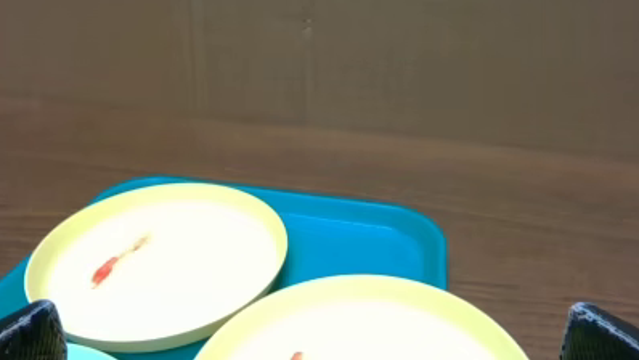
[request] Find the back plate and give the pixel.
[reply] (158, 261)
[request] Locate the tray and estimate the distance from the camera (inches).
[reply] (371, 238), 17.2 in
